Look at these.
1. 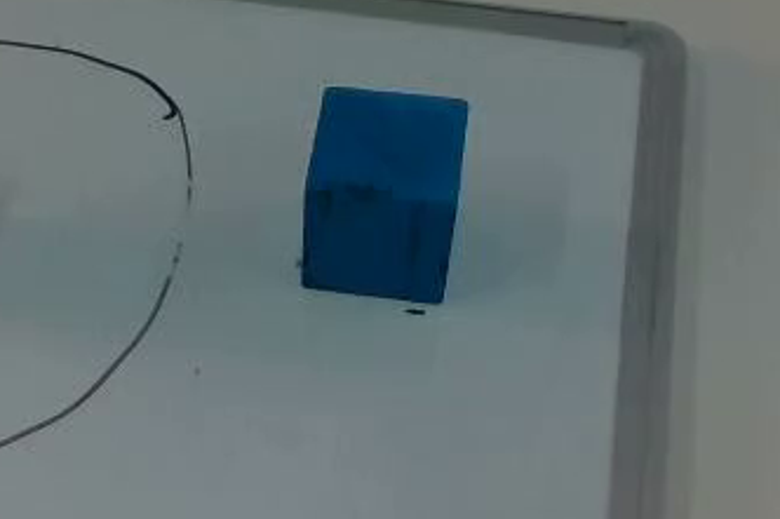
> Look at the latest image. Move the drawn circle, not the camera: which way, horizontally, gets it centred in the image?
right
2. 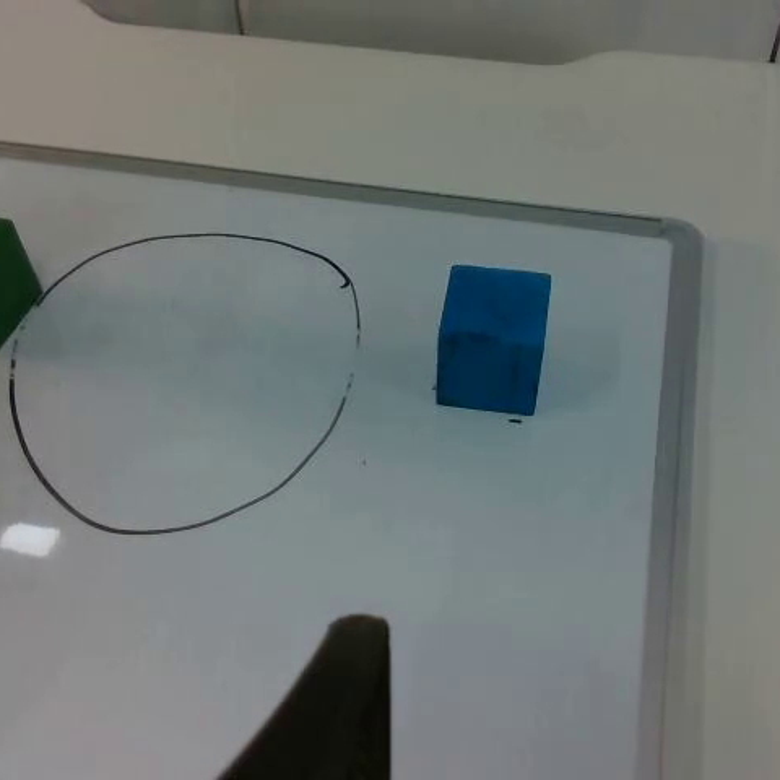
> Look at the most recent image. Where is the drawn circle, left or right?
left
